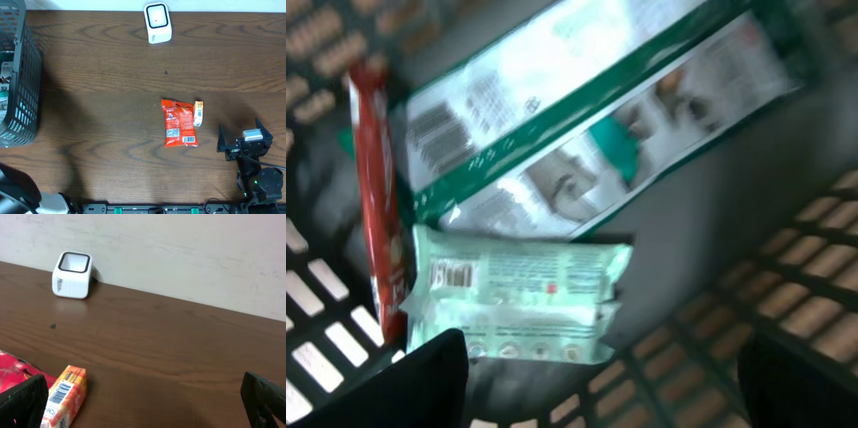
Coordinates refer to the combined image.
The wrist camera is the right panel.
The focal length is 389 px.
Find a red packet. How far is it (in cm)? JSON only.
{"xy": [378, 203], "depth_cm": 22.8}
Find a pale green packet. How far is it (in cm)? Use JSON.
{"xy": [515, 291], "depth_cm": 24.6}
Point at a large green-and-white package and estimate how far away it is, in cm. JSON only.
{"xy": [598, 119], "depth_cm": 26.0}
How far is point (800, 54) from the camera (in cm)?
27.4
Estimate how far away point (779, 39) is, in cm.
27.1
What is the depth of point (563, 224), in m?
0.260
